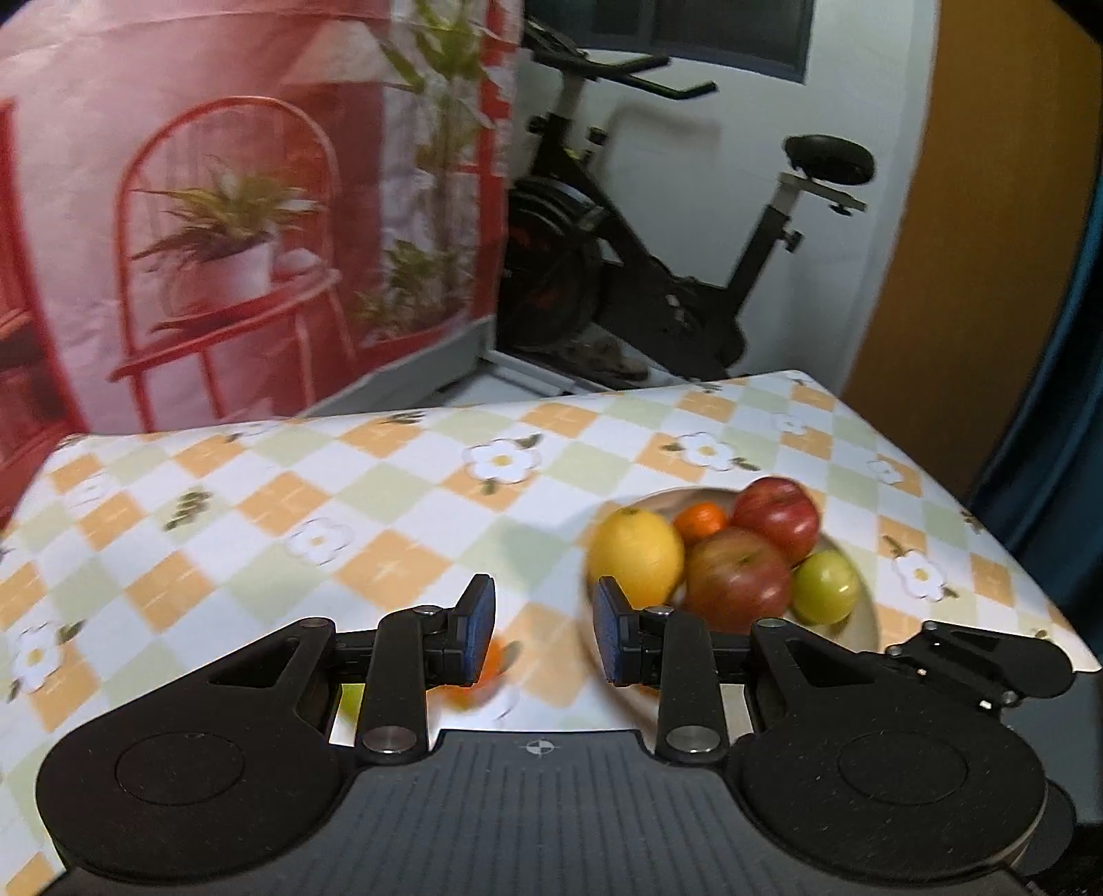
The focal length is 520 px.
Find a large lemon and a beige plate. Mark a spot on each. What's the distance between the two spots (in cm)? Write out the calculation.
Large lemon: pixel (638, 548), depth ≈ 26.1 cm
Beige plate: pixel (855, 633), depth ≈ 27.0 cm
Difference across the image ≈ 16.1 cm
Depth difference = 27.0 − 26.1 = 0.9 cm
Distance = √(difference across the image² + depth difference²) = √(16.1² + 0.9²) = 16.1 cm
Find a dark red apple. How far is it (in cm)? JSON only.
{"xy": [775, 508], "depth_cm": 29.0}
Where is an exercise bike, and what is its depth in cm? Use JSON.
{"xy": [560, 278], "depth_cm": 127.4}
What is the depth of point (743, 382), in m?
0.56
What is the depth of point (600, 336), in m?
1.36
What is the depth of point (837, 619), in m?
0.27
